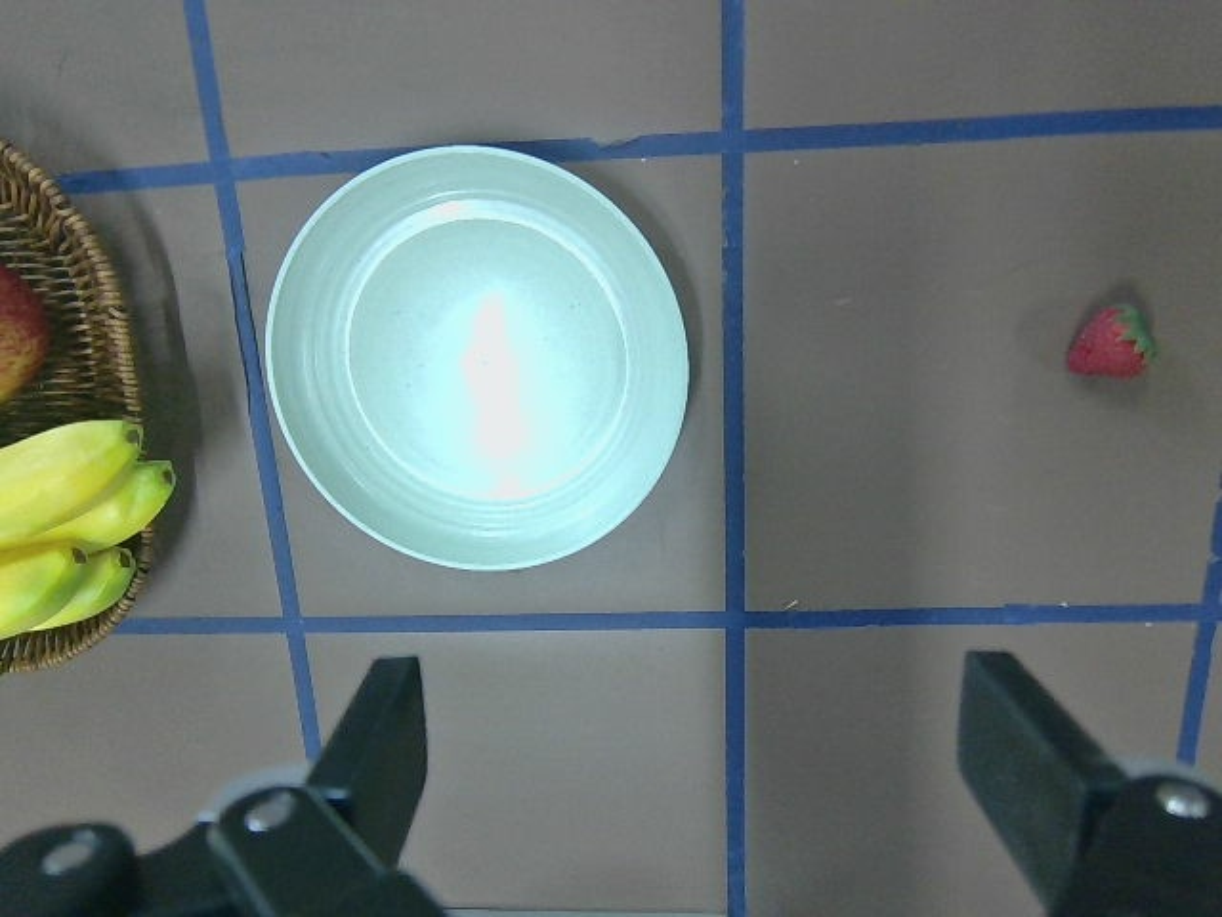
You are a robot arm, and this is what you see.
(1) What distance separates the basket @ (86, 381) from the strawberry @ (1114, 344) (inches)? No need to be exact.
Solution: Approximately 19 in.
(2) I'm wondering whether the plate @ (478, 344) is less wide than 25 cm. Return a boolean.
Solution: True
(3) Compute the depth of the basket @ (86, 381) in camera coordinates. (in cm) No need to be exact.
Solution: Depth: 44 cm.
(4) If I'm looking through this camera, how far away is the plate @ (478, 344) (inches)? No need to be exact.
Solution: Estimated at 17 in.
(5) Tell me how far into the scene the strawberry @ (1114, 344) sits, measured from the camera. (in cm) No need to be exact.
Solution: It's roughly 39 cm from the lens.
